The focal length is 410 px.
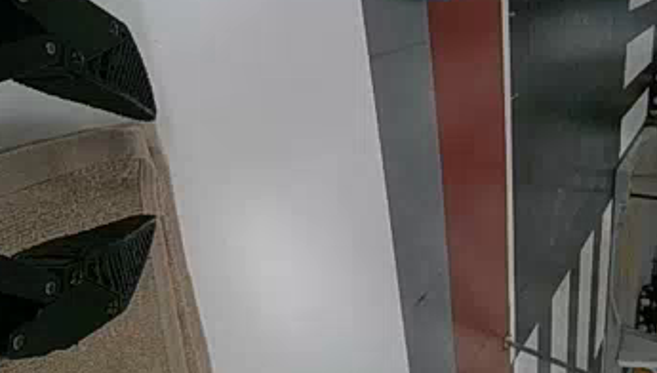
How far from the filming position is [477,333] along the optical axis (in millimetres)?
2783

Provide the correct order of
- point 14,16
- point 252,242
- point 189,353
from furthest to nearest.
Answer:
point 252,242 > point 189,353 > point 14,16

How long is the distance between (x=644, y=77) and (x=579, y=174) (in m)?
3.362

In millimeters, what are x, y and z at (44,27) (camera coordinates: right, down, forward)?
(-83, -47, 113)

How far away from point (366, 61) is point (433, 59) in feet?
5.796

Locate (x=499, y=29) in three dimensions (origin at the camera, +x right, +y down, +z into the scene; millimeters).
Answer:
(1020, -940, 2486)

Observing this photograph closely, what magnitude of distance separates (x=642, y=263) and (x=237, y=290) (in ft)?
28.911

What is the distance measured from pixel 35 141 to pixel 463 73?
2275 mm

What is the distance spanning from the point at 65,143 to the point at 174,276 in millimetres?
98

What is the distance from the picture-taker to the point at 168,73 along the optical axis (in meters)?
0.220

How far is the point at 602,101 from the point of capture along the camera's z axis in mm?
4604

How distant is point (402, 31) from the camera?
1762 millimetres

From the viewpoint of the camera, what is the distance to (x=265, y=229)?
0.289 m

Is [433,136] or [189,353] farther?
[433,136]

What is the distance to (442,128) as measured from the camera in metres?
2.120

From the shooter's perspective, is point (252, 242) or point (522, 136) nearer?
point (252, 242)

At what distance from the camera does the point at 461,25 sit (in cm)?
213.5

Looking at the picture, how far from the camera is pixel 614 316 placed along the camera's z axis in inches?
237.19

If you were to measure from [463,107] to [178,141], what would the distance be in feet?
7.273

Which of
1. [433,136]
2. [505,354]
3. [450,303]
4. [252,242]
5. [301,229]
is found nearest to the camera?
[252,242]

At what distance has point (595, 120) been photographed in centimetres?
442.5

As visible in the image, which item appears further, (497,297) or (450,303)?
(497,297)

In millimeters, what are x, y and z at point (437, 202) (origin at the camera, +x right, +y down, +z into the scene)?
(553, 81, 2170)
